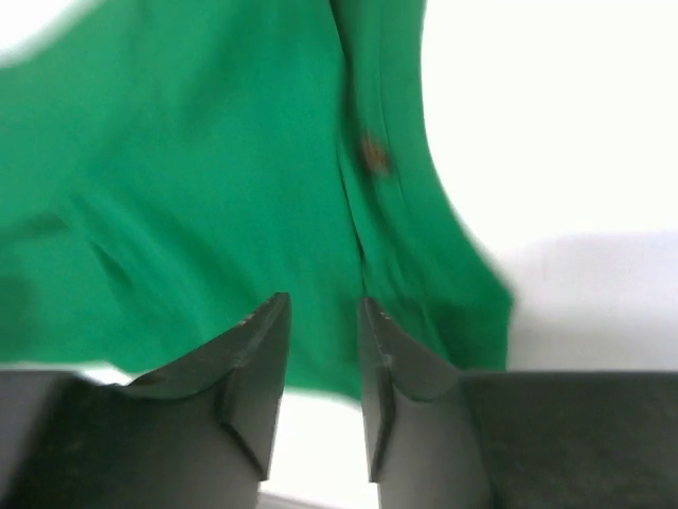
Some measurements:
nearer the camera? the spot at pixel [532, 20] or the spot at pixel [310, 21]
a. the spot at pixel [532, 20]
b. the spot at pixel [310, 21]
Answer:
a
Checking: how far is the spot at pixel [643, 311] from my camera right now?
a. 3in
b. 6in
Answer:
b
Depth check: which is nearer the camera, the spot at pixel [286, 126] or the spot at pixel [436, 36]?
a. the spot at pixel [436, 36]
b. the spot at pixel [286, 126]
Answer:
a
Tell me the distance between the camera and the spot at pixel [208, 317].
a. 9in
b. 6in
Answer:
a
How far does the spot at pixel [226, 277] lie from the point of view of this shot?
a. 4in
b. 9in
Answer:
b
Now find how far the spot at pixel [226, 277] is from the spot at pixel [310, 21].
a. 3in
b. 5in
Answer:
b
